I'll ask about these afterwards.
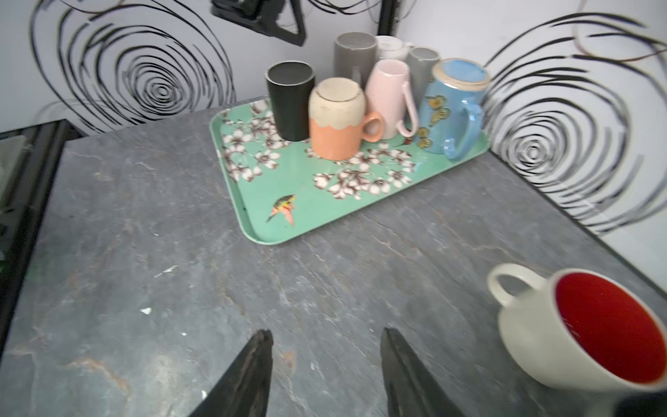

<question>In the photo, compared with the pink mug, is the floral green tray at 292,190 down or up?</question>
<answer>down</answer>
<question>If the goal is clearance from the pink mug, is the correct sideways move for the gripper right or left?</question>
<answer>left</answer>
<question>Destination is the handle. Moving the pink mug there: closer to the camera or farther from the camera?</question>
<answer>closer</answer>
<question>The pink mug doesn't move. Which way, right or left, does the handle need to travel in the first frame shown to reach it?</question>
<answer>left</answer>
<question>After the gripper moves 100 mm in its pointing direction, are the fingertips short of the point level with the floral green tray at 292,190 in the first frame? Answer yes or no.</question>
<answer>yes</answer>
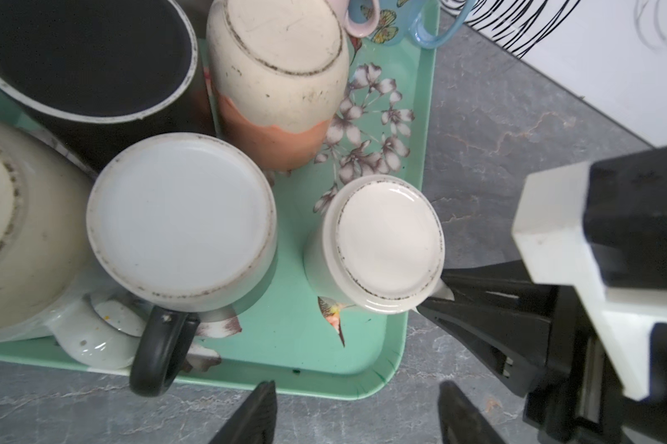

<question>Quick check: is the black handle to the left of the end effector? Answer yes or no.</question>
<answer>yes</answer>
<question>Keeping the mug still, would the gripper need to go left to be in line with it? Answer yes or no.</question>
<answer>no</answer>
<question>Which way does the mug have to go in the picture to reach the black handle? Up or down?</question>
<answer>down</answer>
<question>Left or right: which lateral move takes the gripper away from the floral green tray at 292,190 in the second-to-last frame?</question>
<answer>right</answer>
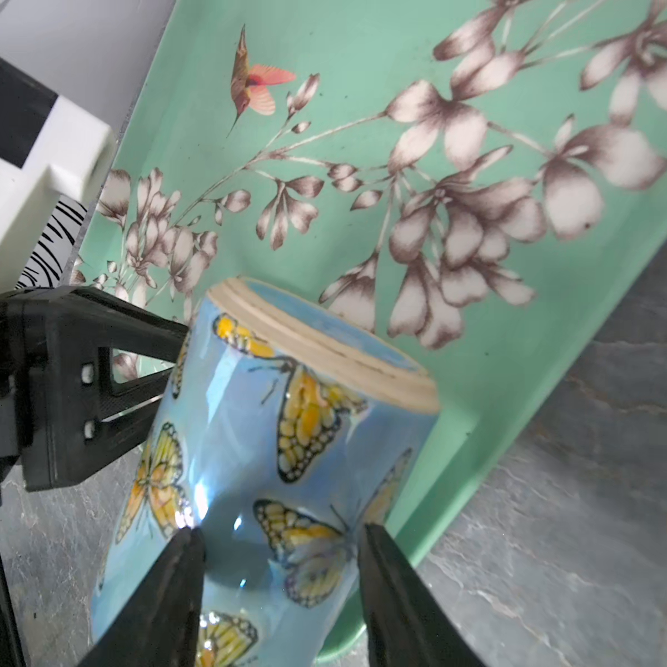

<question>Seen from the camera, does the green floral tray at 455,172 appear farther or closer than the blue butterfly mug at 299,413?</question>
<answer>farther</answer>
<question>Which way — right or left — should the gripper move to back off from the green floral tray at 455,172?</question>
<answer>left</answer>
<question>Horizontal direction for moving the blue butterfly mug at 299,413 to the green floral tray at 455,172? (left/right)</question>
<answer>right</answer>
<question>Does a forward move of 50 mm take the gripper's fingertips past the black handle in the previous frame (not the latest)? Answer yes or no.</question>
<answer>yes</answer>
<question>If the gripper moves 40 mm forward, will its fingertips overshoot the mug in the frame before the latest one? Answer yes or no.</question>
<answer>no</answer>
